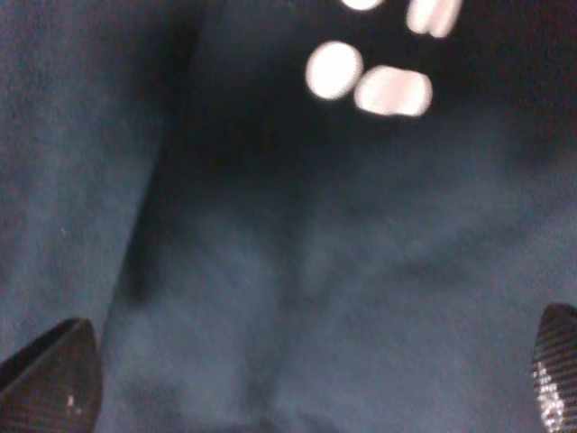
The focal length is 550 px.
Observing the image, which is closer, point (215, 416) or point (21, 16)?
point (21, 16)

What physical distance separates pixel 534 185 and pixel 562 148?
0.014 metres

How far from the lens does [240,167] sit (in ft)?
0.565

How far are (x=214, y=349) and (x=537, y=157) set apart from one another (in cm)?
12.6

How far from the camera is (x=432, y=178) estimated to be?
175mm

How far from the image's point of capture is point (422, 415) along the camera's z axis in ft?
0.677

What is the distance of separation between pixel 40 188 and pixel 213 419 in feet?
0.337

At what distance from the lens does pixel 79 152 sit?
0.172m

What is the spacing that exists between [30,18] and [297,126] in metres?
0.083

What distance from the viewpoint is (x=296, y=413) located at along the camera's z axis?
0.205 meters

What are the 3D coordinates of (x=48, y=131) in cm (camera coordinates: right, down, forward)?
(-7.4, -2.5, 17.1)

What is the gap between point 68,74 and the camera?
0.540 feet

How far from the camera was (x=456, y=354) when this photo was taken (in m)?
0.198

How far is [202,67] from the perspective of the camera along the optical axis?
162 millimetres

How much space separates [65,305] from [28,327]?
0.016 metres

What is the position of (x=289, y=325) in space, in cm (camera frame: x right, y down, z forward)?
(0.1, 3.9, 19.3)

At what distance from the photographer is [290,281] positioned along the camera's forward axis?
7.38 inches

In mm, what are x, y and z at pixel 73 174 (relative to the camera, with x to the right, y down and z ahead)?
(-68, -12, 175)

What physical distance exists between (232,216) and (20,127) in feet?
0.230
